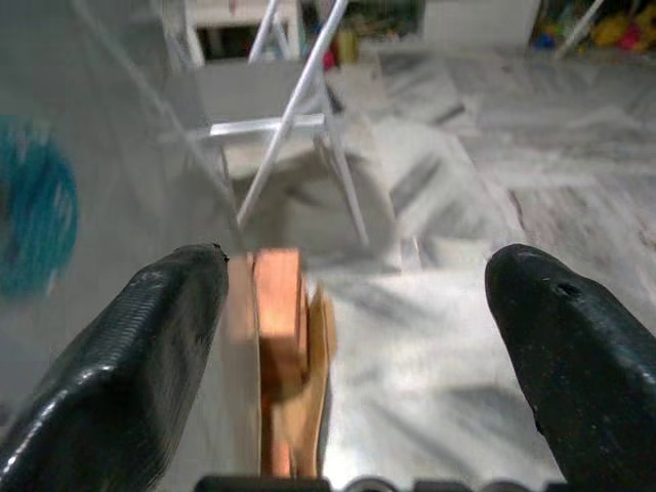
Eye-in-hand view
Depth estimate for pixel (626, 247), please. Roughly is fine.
109 centimetres
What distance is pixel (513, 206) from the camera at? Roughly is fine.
122 centimetres
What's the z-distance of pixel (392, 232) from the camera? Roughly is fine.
114 centimetres
